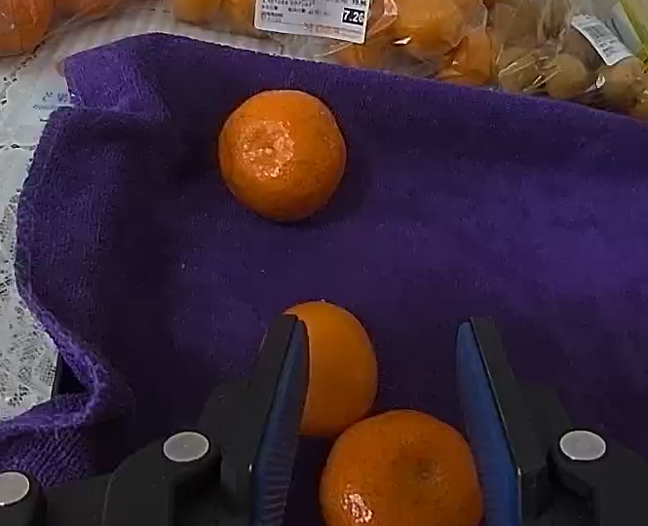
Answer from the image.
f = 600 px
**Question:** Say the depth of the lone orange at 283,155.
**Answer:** Somewhere near 0.185 m.

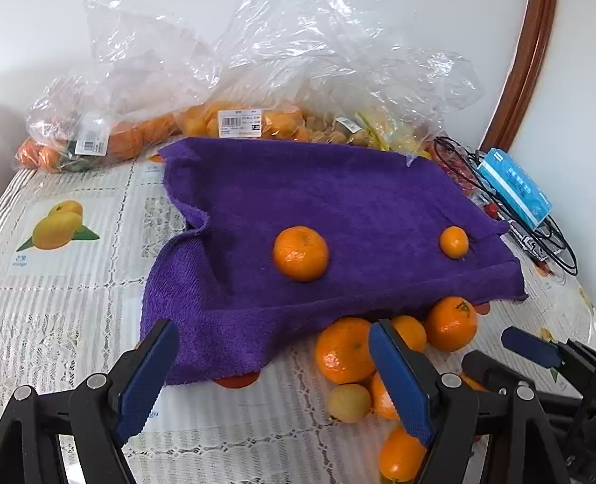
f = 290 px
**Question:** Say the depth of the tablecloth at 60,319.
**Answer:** Somewhere near 0.144 m.

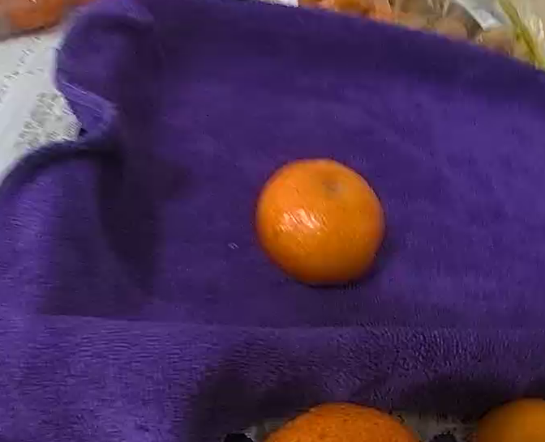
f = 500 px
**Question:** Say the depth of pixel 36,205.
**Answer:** Somewhere near 0.125 m.

